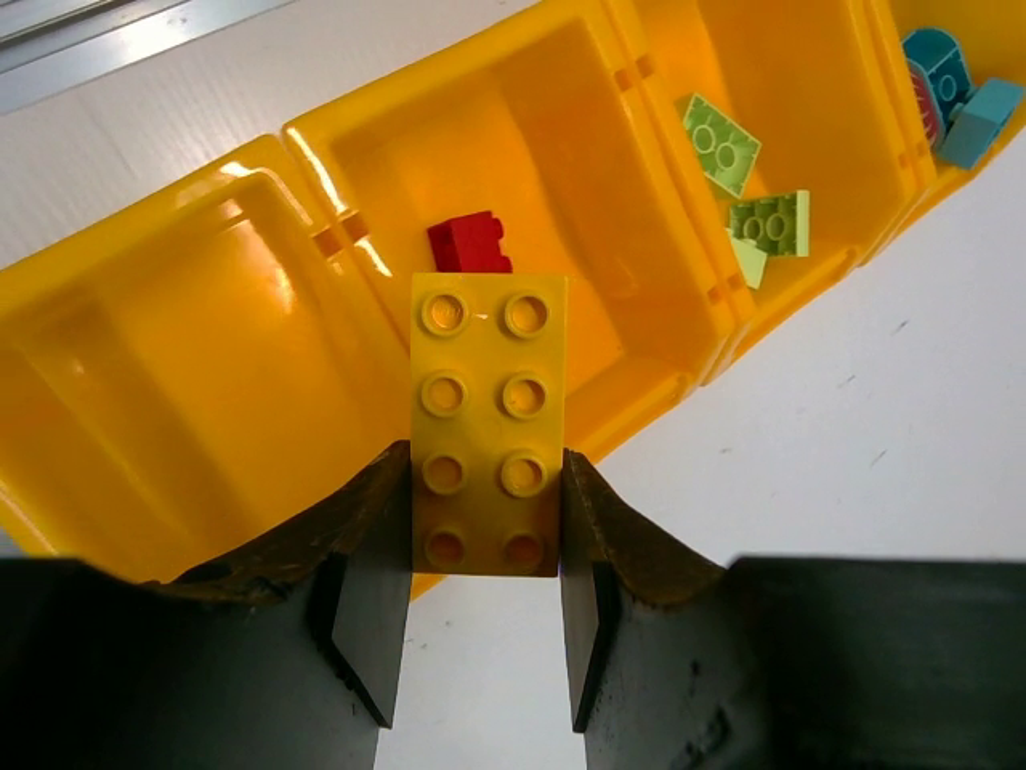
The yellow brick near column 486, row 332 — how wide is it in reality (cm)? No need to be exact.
roughly 3 centimeters

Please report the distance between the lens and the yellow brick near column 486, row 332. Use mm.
roughly 126 millimeters

